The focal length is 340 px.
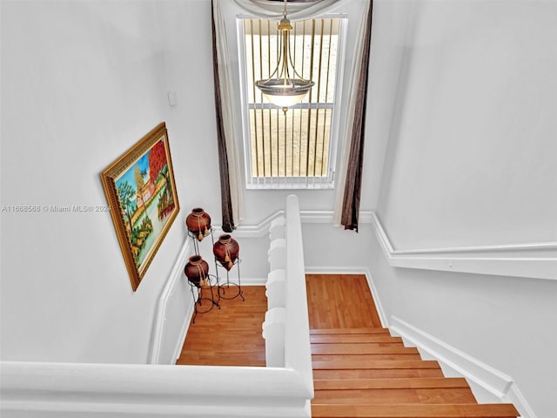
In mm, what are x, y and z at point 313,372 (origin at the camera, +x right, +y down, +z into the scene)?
(234, 1083, 2283)

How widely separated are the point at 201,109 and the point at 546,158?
2858mm

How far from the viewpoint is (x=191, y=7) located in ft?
9.86

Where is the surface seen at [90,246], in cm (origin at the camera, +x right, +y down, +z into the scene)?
(-104, 21, 189)

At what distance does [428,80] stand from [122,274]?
2.62 metres

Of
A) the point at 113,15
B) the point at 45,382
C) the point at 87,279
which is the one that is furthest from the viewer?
the point at 113,15

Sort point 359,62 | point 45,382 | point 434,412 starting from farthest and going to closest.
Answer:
point 359,62 → point 434,412 → point 45,382

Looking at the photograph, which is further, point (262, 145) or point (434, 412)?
point (262, 145)

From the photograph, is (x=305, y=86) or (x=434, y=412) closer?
(x=434, y=412)

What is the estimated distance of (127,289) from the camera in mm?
2320

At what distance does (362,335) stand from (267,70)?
263 centimetres

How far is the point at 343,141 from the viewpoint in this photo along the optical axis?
3545 millimetres

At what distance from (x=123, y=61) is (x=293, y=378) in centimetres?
228

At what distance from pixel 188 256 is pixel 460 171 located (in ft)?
9.32

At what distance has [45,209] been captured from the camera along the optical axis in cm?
156

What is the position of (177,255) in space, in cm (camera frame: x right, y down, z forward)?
(-102, 47, 348)

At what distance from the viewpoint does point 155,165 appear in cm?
280

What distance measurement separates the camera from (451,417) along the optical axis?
1547mm

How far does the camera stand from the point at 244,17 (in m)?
3.05

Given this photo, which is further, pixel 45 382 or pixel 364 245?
pixel 364 245

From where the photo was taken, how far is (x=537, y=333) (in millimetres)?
1485

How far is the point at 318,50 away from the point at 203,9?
108cm

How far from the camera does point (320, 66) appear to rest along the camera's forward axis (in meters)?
3.28
